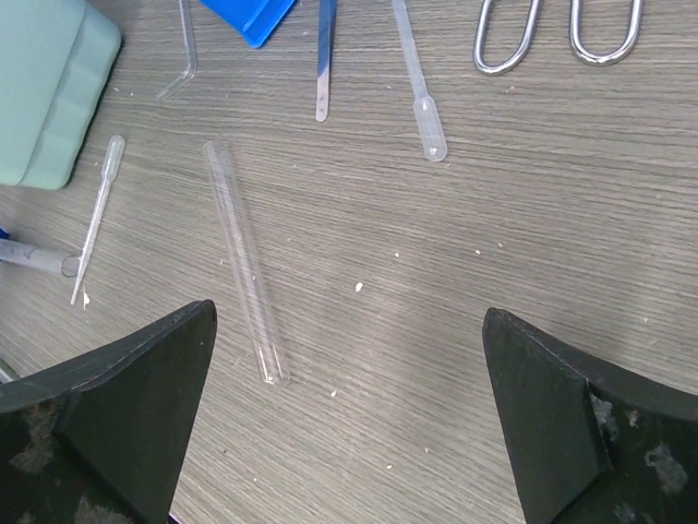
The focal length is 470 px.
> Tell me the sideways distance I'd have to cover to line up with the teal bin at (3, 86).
11.0 in left
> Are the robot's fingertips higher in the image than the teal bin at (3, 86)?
no
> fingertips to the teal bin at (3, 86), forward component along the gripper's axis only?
10.4 in
